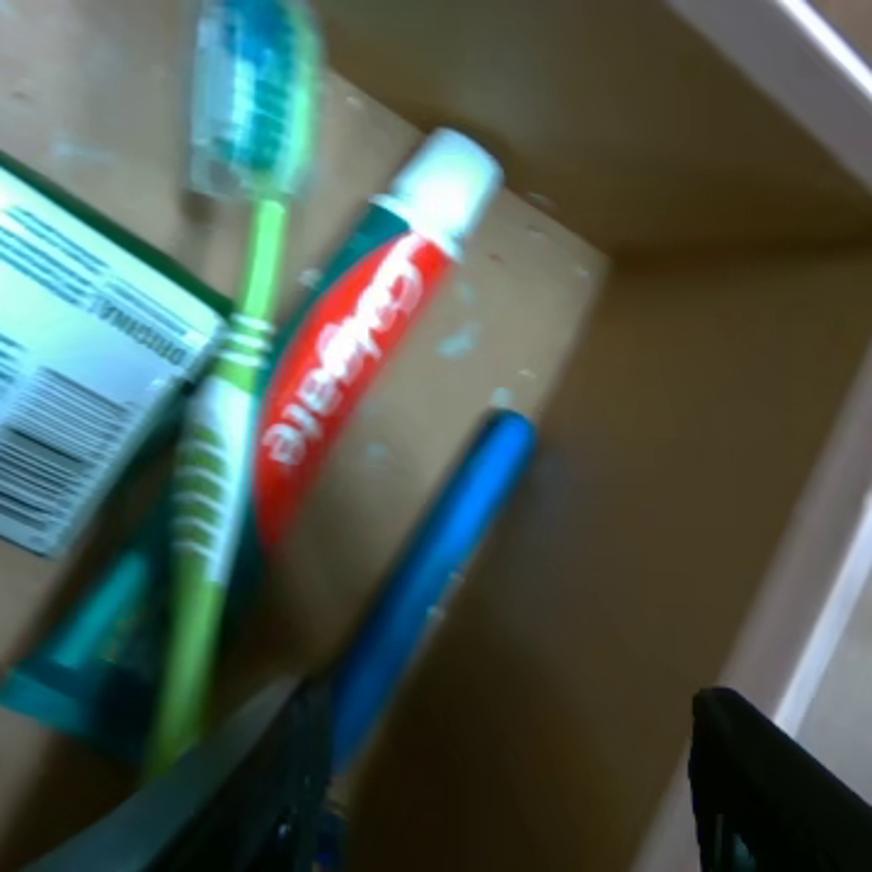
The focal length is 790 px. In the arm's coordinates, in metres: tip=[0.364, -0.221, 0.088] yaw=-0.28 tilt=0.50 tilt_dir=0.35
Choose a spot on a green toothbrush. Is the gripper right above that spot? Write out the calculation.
Green toothbrush: at (257, 37)
Going straight down, the gripper lands at: (331, 517)
Error right in the image ~ -0.016 m
Error up in the image ~ 0.095 m
Image right, in the arm's axes = (cos(yaw), sin(yaw)) = (cos(-0.28), sin(-0.28)) = (0.961, -0.276)
Image up, in the arm's axes = (-sin(yaw), cos(yaw)) = (0.276, 0.961)
Move = error right * image right + error up * image up = -0.016 * (0.961, -0.276) + 0.095 * (0.276, 0.961) = (0.011, 0.096) m
New position = tip + move = (0.364, -0.221) + (0.011, 0.096) = (0.375, -0.125) m
Length of the move = sqrt(0.011**2 + 0.096**2) = 0.097 m
Lined up (within 0.02 m)? 0.097 >= 0.02, so no
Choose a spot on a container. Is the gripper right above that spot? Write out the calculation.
Container: at (715, 299)
Going straight down, the gripper lands at: (331, 517)
Error right in the image ~ 0.070 m
Error up in the image ~ 0.051 m
Image right, in the arm's axes = (cos(yaw), sin(yaw)) = (cos(-0.28), sin(-0.28)) = (0.961, -0.276)
Image up, in the arm's axes = (-sin(yaw), cos(yaw)) = (0.276, 0.961)
Move = error right * image right + error up * image up = 0.070 * (0.961, -0.276) + 0.051 * (0.276, 0.961) = (0.081, 0.030) m
New position = tip + move = (0.364, -0.221) + (0.081, 0.030) = (0.445, -0.191) m
Length of the move = sqrt(0.081**2 + 0.030**2) = 0.086 m
Lined up (within 0.02 m)? 0.086 >= 0.02, so no
